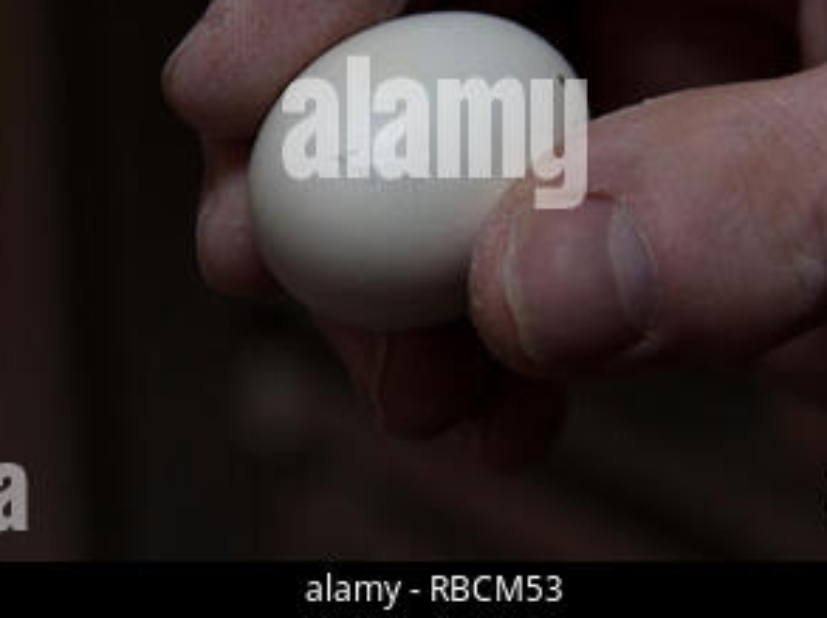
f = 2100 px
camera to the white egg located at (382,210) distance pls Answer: 7.6 inches
